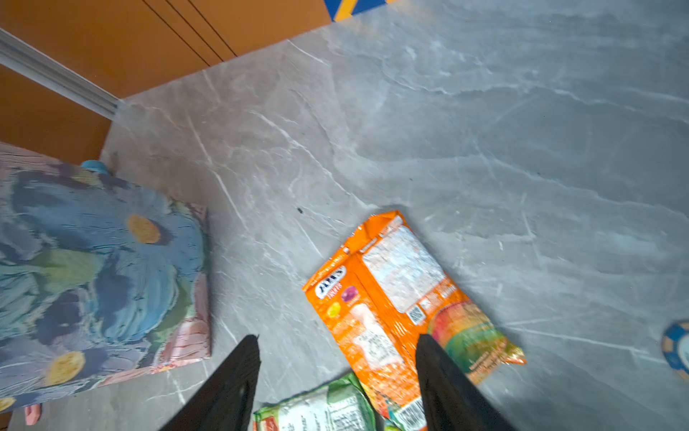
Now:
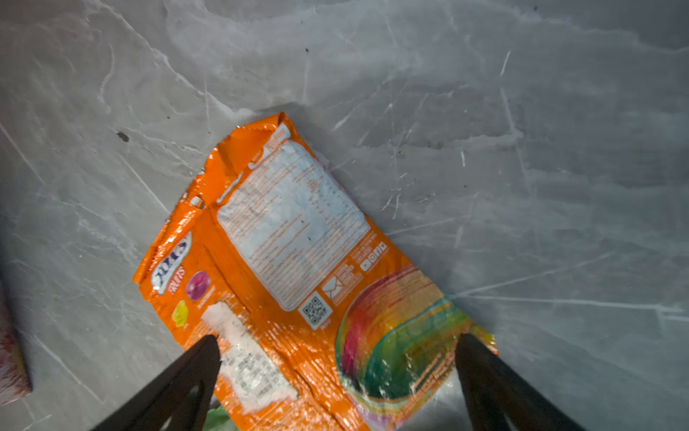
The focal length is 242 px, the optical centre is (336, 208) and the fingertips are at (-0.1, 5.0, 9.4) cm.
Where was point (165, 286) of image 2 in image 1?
[326, 293]
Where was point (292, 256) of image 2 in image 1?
[404, 284]
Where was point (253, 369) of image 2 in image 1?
[378, 344]
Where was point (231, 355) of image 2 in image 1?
[365, 335]
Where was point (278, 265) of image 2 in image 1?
[396, 287]
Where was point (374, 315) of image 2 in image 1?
[449, 322]
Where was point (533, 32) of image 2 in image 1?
[538, 184]
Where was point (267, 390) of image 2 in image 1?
[385, 357]
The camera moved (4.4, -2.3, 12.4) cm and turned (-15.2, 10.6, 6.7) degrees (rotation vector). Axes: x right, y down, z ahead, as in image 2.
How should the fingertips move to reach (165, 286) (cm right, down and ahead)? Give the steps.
Same point in image 1: (326, 293)
Lens distortion: small
With the camera's turn undone = (326, 293) rotated by (15.2, -10.6, -6.7) degrees = (288, 230)
Disparity in x = 288 - 165 = 123 px
Pixels from centre = 288 - 336 = -48 px
Depth = (focal length * move right - pixels from centre * move ahead) / disparity = (242 * 4.4 - (-48) * 12.4) / 123 = (1064.8 - (-595.2)) / 123 = 1660 / 123 = 13.5 cm
Right of the camera: about -9.5 cm
Down from the camera: about 4.0 cm
From the fingertips = (right, down, depth) - fingertips = (-9.5, 4.0, 13.5) - (-0.1, 5.0, 9.4) = (-9.4, -1.0, 4.1) cm
Between the fingers? no
